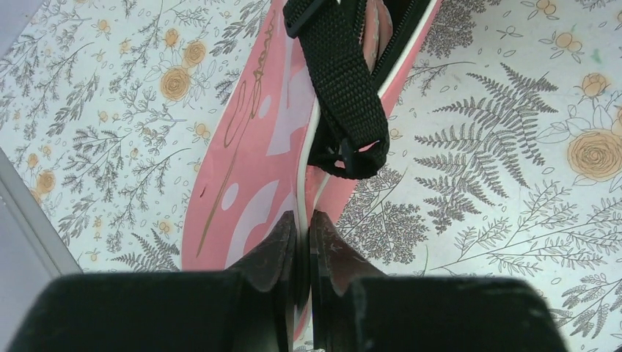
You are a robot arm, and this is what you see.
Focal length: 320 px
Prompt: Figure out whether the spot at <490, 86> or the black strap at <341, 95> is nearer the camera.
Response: black strap at <341, 95>

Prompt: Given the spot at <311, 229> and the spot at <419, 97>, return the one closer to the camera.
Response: spot at <311, 229>

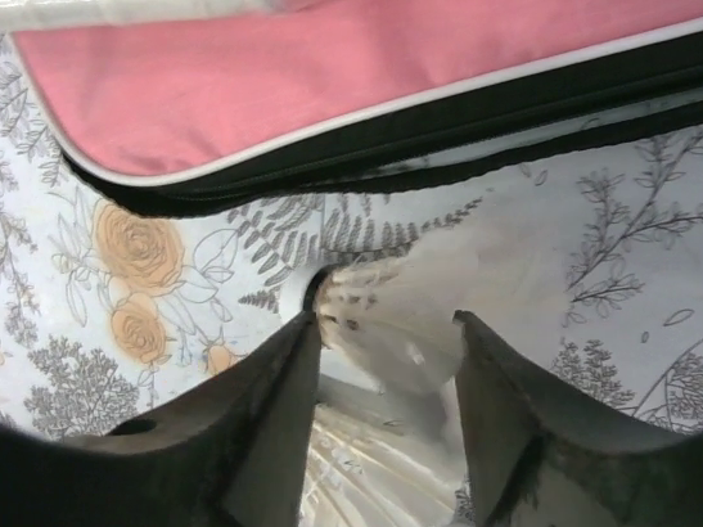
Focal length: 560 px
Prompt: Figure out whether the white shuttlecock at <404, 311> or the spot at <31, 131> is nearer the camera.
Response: white shuttlecock at <404, 311>

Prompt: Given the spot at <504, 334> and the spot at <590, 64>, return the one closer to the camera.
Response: spot at <590, 64>

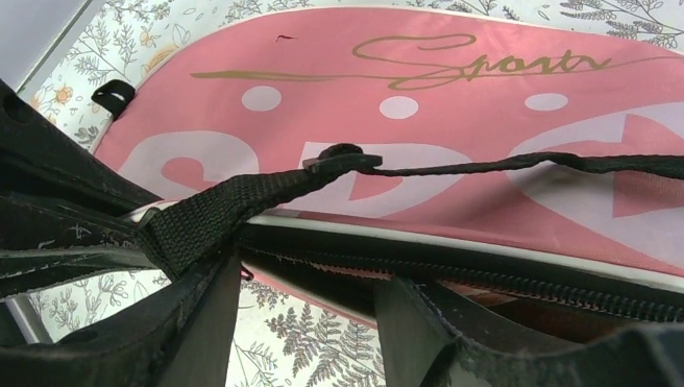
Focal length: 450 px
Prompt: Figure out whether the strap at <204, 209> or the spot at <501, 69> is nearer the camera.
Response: strap at <204, 209>

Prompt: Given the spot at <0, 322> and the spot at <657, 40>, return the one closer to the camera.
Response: spot at <657, 40>

